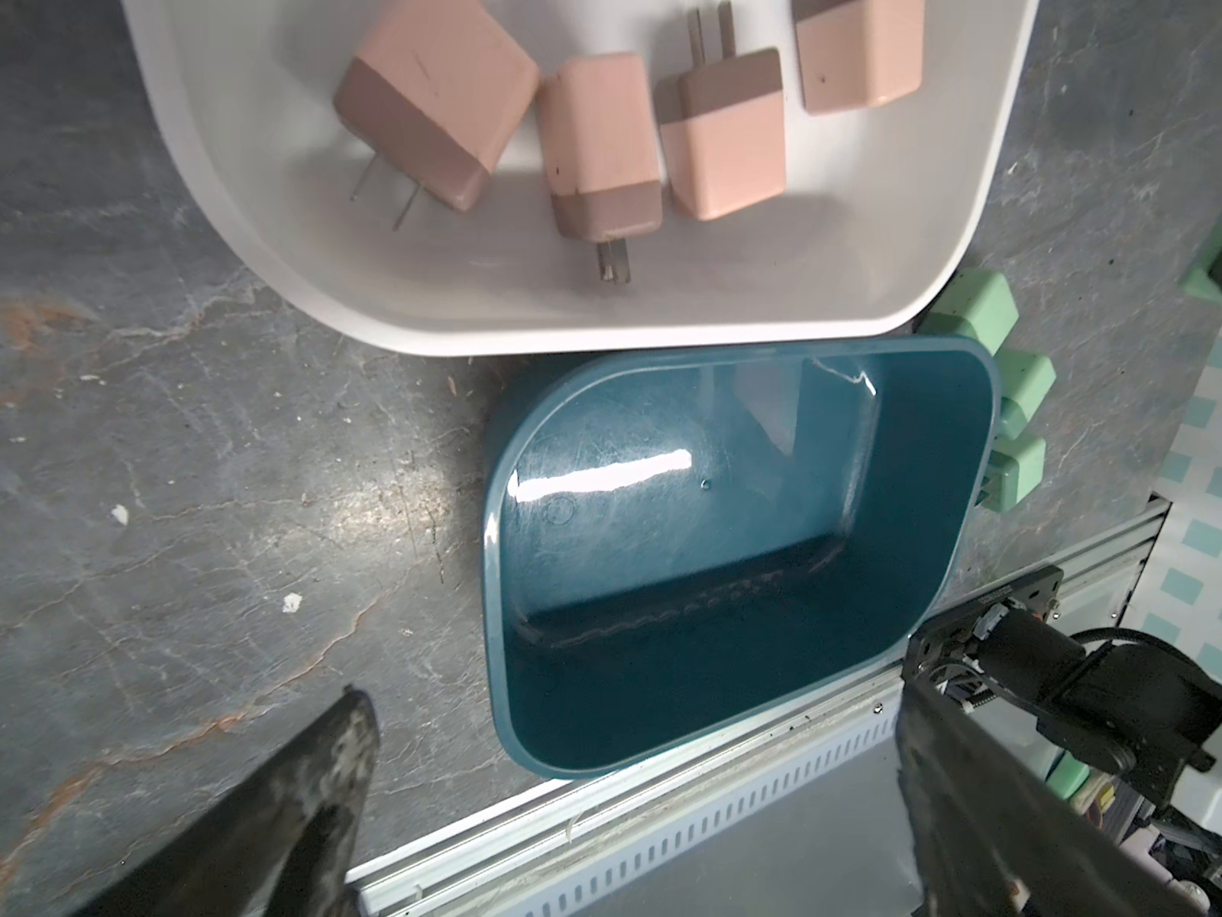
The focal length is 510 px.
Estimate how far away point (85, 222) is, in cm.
14.1
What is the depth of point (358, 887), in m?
0.261
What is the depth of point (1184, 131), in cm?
33.8
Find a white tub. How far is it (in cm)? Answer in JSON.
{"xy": [835, 259], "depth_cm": 23.5}
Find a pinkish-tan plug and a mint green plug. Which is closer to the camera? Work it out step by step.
Pinkish-tan plug: at (861, 40), depth ≈ 18.6 cm
Mint green plug: at (1029, 374), depth ≈ 29.2 cm
Compare the depths: 18.6 < 29.2
Answer: pinkish-tan plug
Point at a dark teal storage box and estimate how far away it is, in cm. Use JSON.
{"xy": [728, 498], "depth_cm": 27.4}
